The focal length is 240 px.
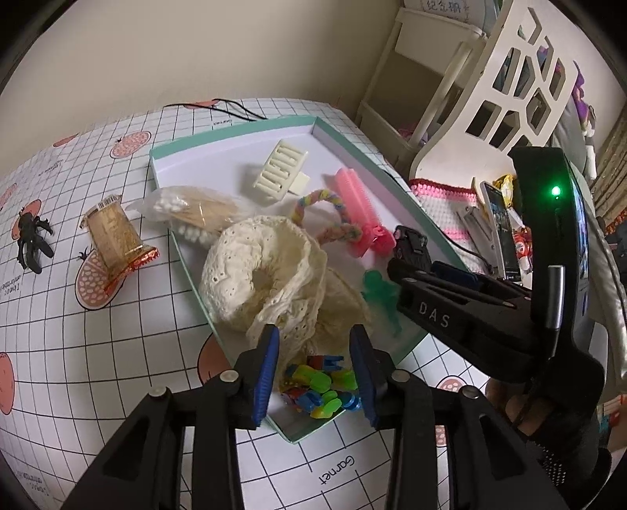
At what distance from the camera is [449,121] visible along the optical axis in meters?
0.232

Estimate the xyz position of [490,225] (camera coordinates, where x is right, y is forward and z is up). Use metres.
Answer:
(0.294, 0.314, 0.074)

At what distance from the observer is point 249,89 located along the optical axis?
0.366 m

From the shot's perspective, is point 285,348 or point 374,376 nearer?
point 374,376

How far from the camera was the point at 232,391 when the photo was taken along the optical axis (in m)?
0.070

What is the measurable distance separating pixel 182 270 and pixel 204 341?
0.061 m

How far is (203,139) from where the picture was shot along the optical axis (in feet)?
0.739

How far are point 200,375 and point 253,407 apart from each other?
95mm

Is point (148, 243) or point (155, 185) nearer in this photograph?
point (148, 243)

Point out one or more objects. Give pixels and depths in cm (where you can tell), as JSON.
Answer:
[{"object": "shallow tray", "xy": [236, 131], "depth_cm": 24.4}, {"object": "checked tablecloth", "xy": [78, 372]}, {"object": "black toy insect", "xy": [31, 241]}, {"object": "cream lace cloth", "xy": [270, 274]}, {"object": "wrapped snack", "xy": [115, 237], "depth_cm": 14.4}]

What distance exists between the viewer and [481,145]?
0.307 m

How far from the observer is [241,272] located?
0.139m

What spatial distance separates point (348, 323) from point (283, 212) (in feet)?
0.402

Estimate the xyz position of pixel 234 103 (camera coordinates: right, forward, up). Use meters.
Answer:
(-0.130, 0.319, 0.280)

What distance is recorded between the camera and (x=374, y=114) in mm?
429

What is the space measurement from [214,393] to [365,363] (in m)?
0.056

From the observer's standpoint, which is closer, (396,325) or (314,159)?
(396,325)

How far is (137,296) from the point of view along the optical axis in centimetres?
15.2
